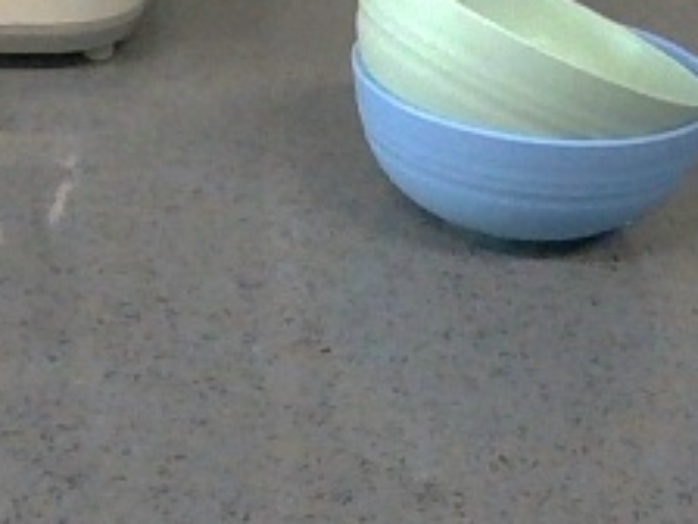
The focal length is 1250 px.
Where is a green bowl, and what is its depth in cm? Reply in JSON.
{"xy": [484, 48], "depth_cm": 39.8}
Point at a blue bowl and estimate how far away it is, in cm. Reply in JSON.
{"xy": [525, 188], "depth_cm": 41.6}
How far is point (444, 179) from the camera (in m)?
0.417
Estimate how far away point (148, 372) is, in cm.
37.9
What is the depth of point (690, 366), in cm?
39.3
